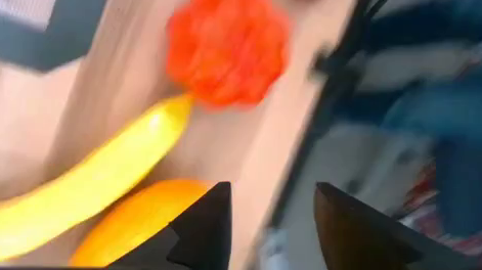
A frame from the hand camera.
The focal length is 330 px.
What left-right shift would put the TCP in line with the yellow banana, in cm?
left by 12 centimeters
My fingers vs the ridged red-orange fruit: how far apart, left to right, in cm?
left by 2 centimeters
Tell me the along-axis distance from the gripper's tips to the ridged red-orange fruit. (in cm)
10 centimeters
Estimate how much forward motion is left before the fingertips draw even with the yellow banana. (in cm)
6 centimeters
